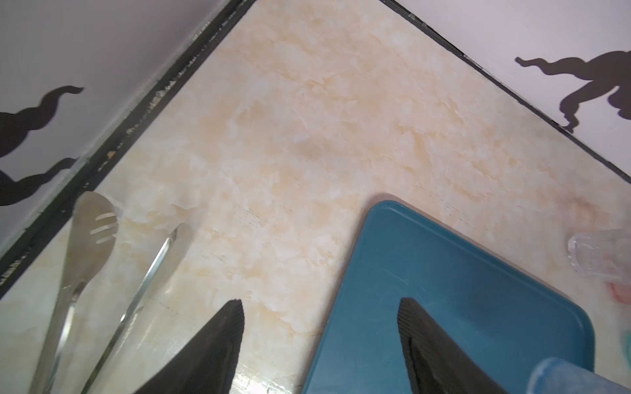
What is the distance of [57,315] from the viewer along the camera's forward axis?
7.09 inches

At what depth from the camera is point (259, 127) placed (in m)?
0.29

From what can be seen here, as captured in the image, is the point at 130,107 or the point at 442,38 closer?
the point at 130,107

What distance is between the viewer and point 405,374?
258 mm

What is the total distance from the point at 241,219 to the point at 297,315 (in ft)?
0.40

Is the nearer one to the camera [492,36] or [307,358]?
[307,358]

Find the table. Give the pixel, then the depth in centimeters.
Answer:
[307, 119], 30.4 centimeters

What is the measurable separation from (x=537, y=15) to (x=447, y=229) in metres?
0.34

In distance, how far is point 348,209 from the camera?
0.951 feet

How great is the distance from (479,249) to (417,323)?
0.966ft

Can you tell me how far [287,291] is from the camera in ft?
0.83

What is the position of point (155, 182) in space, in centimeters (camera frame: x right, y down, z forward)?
(-18.3, -0.5, 24.7)

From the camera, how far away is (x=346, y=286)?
0.26m

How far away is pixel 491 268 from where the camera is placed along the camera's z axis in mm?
313

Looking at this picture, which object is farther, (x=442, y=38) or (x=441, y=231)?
(x=442, y=38)

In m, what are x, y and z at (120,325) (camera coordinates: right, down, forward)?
(-0.168, 0.109, 0.185)

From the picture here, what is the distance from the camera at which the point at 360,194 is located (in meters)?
0.30

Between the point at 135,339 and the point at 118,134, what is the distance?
22.4cm
